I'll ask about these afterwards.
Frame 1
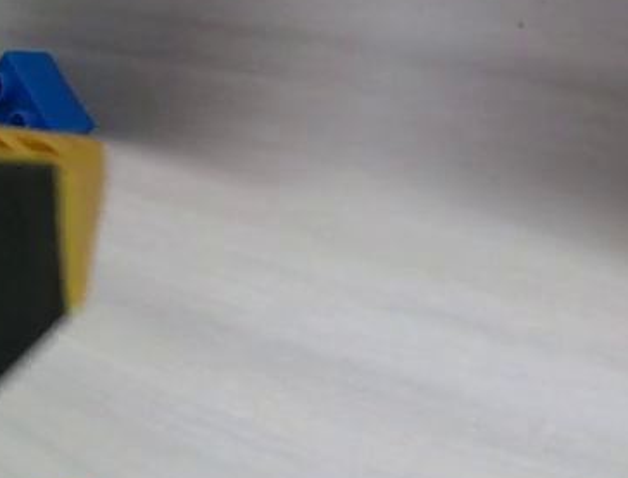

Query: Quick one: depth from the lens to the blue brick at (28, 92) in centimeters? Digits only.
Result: 19.6
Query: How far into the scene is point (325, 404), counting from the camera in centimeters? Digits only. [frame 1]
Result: 19.6
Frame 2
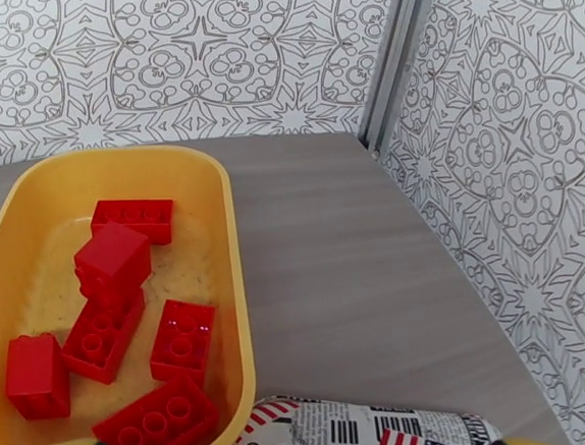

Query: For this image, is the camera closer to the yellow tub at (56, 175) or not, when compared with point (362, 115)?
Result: Yes.
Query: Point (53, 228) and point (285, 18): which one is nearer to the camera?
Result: point (53, 228)
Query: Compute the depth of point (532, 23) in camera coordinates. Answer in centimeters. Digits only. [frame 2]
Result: 30.6
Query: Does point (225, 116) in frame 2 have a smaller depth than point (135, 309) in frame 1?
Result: No.
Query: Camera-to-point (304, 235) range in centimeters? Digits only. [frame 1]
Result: 19.0
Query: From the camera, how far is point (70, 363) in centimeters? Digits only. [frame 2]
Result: 21.3
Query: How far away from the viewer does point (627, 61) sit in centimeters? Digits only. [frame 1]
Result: 14.9
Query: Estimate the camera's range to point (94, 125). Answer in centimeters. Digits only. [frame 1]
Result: 21.2
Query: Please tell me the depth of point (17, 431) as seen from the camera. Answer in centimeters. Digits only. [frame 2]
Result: 18.1
